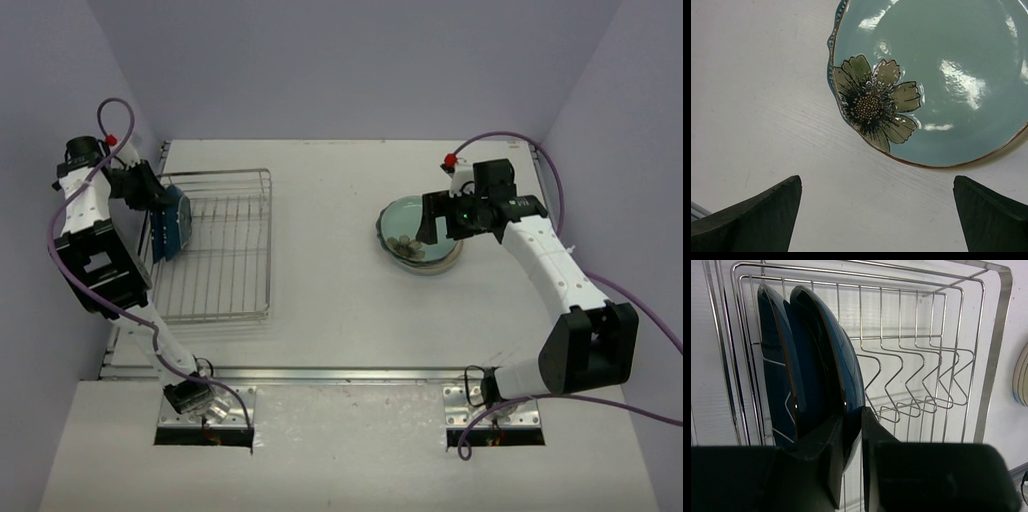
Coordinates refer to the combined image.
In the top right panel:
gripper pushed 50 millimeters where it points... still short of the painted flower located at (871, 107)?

yep

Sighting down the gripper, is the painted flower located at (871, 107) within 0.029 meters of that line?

nope

